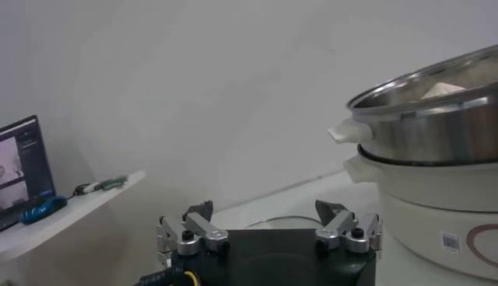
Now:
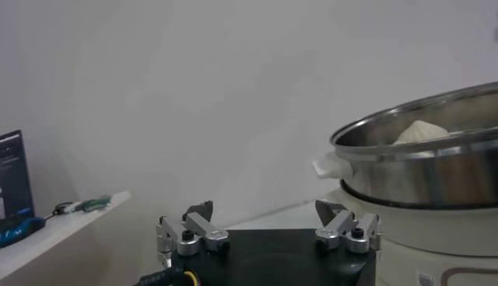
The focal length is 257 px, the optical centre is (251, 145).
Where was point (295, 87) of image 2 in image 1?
[306, 60]
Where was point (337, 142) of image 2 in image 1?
[354, 107]
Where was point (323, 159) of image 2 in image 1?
[340, 125]
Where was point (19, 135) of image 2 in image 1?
[36, 120]
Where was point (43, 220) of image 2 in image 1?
[65, 199]
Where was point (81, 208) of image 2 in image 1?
[100, 187]
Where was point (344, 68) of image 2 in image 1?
[357, 38]
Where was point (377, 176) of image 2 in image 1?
[399, 136]
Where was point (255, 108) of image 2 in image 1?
[266, 83]
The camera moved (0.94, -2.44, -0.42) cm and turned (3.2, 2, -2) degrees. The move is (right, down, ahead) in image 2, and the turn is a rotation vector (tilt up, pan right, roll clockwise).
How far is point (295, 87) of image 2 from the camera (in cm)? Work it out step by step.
Same point in image 1: (306, 60)
Lens distortion: small
Corrected for the turn = (306, 60) rotated by (-3.2, -2, 2) degrees = (298, 78)
Shift in y = 78 - 87 = -9 px, too small to triangulate
Estimated depth: about 69.4 cm
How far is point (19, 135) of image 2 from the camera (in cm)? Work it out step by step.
Same point in image 1: (36, 120)
Lens distortion: small
Corrected for the turn = (36, 120) rotated by (-3.2, -2, 2) degrees = (22, 126)
Shift in y = 126 - 135 = -9 px, too small to triangulate
Estimated depth: about 67.8 cm
